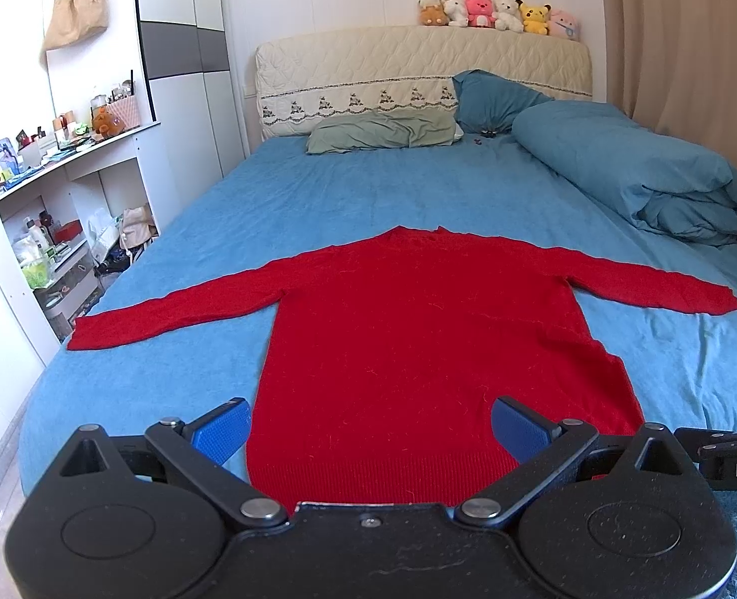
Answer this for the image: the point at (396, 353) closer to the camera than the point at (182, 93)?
Yes
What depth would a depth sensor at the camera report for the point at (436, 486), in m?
The distance from the camera to the point at (436, 486) comes out to 0.303m.
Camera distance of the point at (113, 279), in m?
The point at (113, 279) appears at a camera distance of 1.163m.
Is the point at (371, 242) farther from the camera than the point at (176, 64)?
No
